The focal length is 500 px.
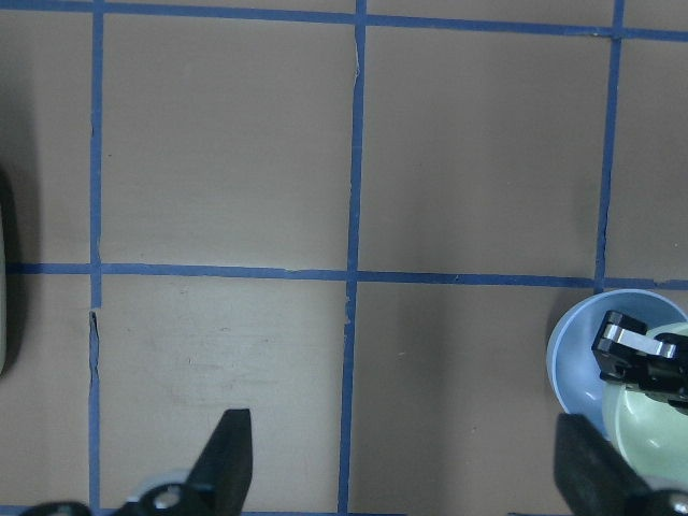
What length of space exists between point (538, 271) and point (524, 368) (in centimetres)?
9.6

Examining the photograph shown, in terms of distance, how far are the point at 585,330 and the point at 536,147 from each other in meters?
0.178

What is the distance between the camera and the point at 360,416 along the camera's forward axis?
19.10 inches

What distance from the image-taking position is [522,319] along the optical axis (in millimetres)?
483

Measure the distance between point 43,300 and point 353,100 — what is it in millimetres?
346

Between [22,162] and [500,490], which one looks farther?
[500,490]

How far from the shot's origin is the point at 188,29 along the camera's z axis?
0.456 m

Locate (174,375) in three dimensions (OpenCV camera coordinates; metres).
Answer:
(-0.164, 0.110, 0.477)

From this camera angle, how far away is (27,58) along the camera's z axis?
0.453 metres

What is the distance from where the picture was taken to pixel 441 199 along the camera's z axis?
47.3 cm

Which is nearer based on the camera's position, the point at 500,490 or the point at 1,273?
the point at 1,273

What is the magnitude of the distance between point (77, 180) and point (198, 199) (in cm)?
11.2

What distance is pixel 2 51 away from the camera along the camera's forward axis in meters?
0.452

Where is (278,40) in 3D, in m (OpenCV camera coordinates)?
(-0.062, -0.203, 0.459)

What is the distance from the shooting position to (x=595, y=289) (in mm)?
484

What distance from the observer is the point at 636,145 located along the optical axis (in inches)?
18.68

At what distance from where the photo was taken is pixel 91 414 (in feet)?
1.567

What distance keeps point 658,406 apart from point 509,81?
322mm

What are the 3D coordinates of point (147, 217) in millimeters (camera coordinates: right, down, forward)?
(-186, -40, 466)

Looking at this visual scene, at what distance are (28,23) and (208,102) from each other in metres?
0.177
